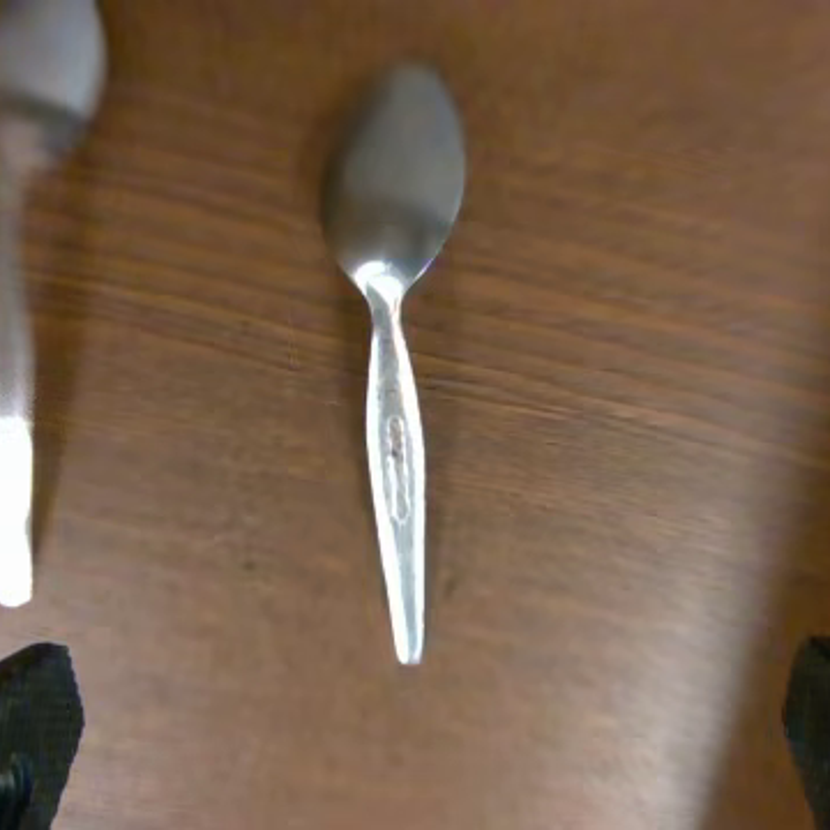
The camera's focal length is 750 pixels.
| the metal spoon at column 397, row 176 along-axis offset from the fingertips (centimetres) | 8.6 |
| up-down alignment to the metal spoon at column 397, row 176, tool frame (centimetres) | up by 4.9 |
